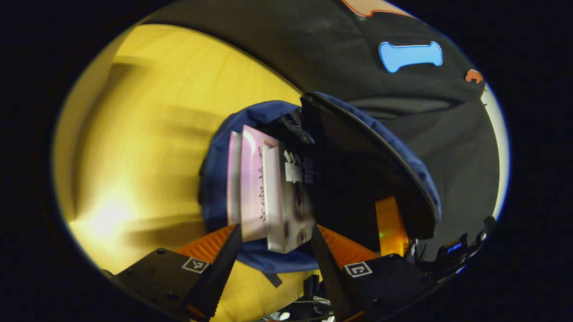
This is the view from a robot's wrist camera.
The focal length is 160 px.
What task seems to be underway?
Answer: Packing or unpacking a bag
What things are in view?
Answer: A dark blue bag, some pale box-like or book-like items, a yellowish surface, dark fabric with a blue bone shape, and black and orange gripper fingers.
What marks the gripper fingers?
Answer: Black-and-white square markers
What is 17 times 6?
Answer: 102
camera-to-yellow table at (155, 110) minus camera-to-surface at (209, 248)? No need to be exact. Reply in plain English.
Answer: The gap is 0.06 metres.
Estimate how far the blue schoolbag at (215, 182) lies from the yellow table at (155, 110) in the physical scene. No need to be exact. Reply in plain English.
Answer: Roughly 0.15 metres.
